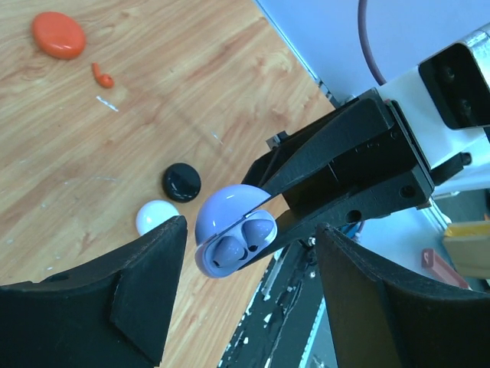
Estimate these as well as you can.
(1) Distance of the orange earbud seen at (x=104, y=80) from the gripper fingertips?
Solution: ~289 mm
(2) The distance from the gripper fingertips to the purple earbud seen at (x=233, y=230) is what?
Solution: ~8 mm
